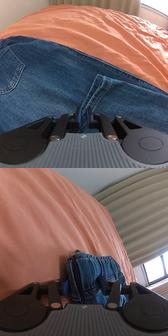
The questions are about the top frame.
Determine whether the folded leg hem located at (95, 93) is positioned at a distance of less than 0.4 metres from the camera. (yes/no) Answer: Yes
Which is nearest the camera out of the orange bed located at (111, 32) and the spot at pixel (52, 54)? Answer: The spot at pixel (52, 54)
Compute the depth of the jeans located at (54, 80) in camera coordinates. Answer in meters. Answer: 0.174 metres
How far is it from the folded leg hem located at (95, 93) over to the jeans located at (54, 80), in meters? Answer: 0.080 metres
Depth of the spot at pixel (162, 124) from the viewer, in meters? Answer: 0.120 metres
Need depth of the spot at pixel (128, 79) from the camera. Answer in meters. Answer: 0.173 metres
